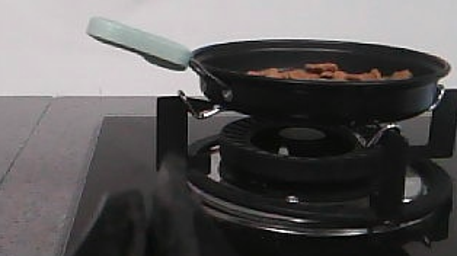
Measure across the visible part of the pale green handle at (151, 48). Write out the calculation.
True span ≈ 6.3 cm
Endpoints: (88, 27), (190, 61)
Apparent span = sqrt((190 - 88)^2 + (61 - 27)^2) = 108 px
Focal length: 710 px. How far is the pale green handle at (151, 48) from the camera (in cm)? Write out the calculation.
Distance = focal length * true span / apparent span = 710 * 6.3 / 108 = 41.4 cm
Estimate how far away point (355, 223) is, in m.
0.40
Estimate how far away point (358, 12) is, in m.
0.73
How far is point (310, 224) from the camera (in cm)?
40.0
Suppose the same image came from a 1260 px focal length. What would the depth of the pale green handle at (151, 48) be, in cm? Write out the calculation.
Distance = focal length * true span / apparent span = 1260 * 6.3 / 108 = 73.5 cm
